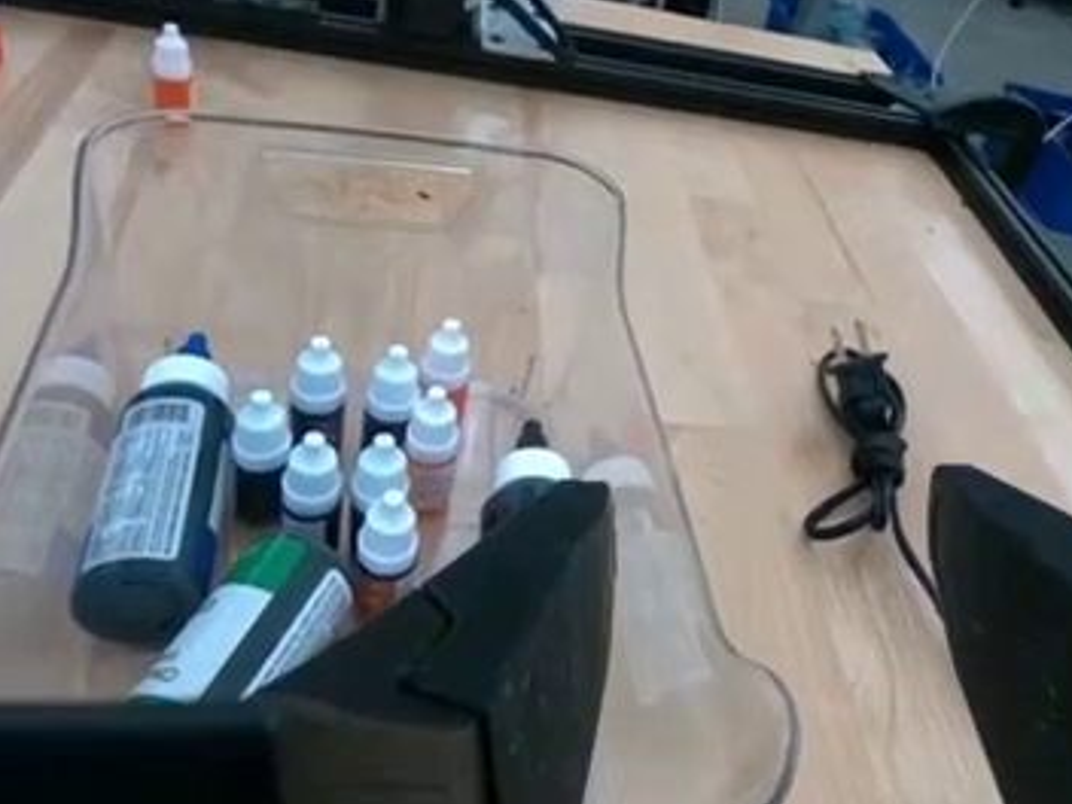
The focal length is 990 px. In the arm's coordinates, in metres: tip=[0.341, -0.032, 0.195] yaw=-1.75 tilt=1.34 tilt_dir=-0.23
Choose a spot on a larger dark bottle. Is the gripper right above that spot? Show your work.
Larger dark bottle: at (153, 507)
Going straight down, the gripper lands: below the picture
Error right in the picture: about -0.129 m
Error up in the picture: about 0.123 m
Picture right, in the arm's axes = (cos(yaw), sin(yaw)) = (cos(-1.75), sin(-1.75)) = (-0.178, -0.984)
Picture up, in the arm's axes = (-sin(yaw), cos(yaw)) = (0.984, -0.178)
Move = error right * picture right + error up * picture up = -0.129 * (-0.178, -0.984) + 0.123 * (0.984, -0.178) = (0.144, 0.105) m
New position = tip + move = (0.341, -0.032) + (0.144, 0.105) = (0.485, 0.073) m
Distance to move = sqrt(0.144^2 + 0.105^2) = 0.178 m
Lined up (within 0.02 m)? 0.178 >= 0.02, so no
